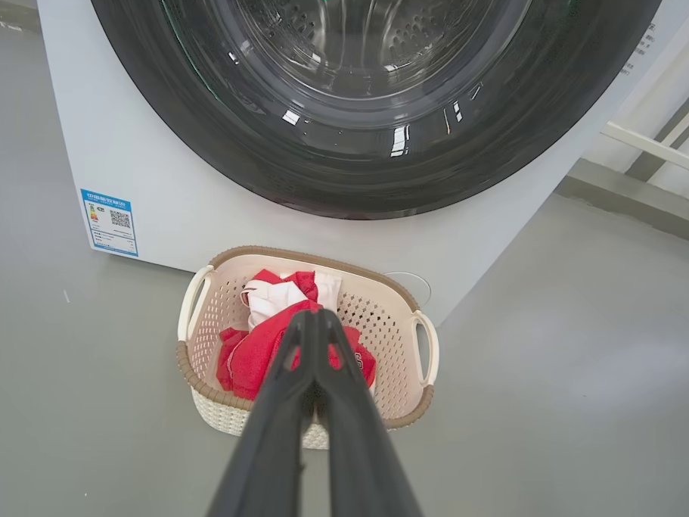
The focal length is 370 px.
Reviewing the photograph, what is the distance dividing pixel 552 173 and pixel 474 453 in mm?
423

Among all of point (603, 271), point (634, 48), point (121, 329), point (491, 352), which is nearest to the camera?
point (634, 48)

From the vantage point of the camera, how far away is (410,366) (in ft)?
1.693

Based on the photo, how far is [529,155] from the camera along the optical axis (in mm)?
414

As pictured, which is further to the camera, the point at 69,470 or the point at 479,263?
the point at 479,263

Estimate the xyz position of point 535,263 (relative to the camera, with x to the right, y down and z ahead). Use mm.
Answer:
(523, 13, 1037)

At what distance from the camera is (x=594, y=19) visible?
13.33 inches

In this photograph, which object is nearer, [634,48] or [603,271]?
[634,48]

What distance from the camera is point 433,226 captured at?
1.611 ft

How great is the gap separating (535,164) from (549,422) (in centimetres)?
49.3

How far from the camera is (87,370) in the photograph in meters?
0.436

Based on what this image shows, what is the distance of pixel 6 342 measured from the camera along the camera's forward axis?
41.9 centimetres

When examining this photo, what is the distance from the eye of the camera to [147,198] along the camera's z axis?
49.4 cm

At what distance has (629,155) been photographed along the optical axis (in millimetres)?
1349

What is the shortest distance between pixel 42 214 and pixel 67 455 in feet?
1.275

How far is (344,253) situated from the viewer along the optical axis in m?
0.549

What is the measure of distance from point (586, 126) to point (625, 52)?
0.073 m

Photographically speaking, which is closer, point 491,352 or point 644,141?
point 491,352

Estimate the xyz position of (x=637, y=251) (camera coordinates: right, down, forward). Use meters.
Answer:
(1.054, -0.025, 1.353)

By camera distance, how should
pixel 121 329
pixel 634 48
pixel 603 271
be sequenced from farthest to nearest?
pixel 603 271 → pixel 121 329 → pixel 634 48

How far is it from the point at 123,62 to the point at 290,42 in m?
0.170

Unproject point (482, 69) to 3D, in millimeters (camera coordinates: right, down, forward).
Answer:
(144, -198, 399)

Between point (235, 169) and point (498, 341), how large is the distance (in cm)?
61.6
